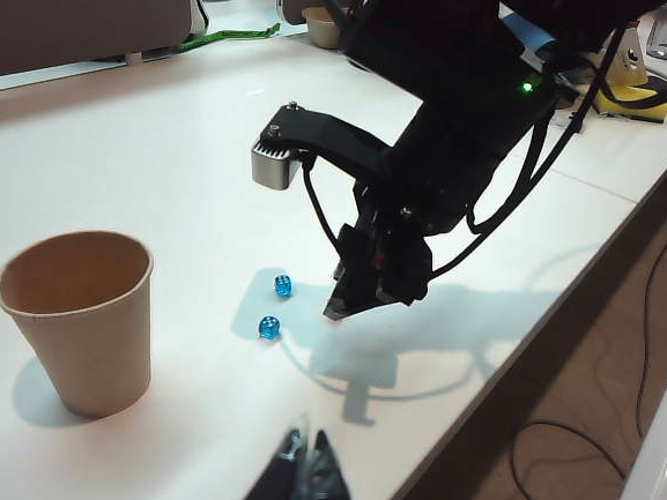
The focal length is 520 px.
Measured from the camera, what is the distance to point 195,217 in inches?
19.84

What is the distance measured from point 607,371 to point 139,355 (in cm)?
138.8

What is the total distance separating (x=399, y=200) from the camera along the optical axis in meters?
0.299

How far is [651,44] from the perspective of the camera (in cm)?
113.5

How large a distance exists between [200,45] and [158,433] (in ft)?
2.554

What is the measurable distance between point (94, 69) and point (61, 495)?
675 millimetres

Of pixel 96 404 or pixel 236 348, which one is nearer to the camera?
pixel 96 404

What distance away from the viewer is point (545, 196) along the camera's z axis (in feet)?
1.946

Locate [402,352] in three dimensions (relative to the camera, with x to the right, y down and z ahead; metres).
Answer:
(0.051, 0.075, 0.383)

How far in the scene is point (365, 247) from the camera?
30.3 cm

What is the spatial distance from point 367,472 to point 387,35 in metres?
0.237

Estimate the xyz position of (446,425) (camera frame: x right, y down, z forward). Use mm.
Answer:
(73, 112, 336)

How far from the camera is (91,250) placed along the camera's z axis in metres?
0.319

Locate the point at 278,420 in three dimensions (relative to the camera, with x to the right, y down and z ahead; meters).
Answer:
(-0.034, 0.106, 0.330)

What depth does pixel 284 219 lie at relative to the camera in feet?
1.684

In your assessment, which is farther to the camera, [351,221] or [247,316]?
[351,221]

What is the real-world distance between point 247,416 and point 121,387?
0.248 ft

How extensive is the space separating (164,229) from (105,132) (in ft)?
0.724

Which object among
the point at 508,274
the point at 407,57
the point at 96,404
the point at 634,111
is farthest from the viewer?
the point at 634,111

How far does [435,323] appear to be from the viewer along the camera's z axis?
1.343 ft

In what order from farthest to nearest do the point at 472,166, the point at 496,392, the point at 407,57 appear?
the point at 496,392 → the point at 472,166 → the point at 407,57

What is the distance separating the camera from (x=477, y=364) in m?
0.380

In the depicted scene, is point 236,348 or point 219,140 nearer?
point 236,348
